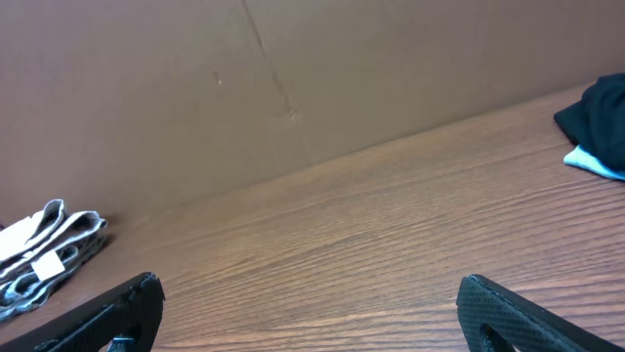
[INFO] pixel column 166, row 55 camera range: 21.8 inches
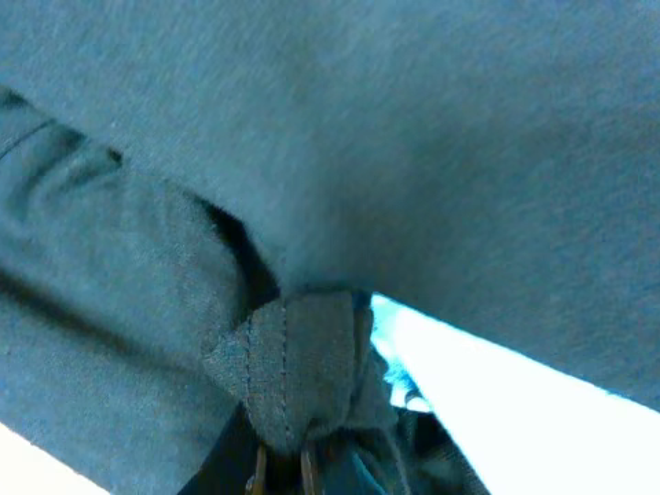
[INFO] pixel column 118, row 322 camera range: 5.6 inches
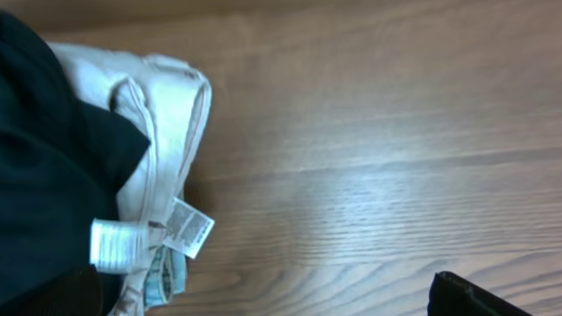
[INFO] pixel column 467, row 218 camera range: 12.5 inches
